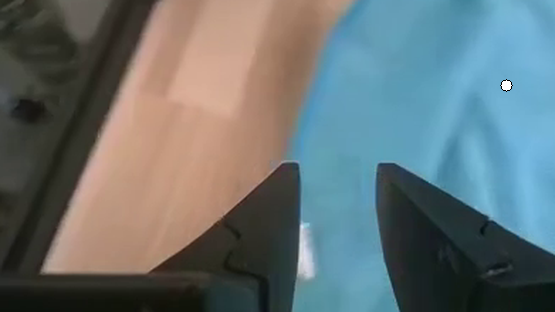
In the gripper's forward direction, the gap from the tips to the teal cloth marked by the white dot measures 13.6 cm.
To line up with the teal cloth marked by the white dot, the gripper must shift right.
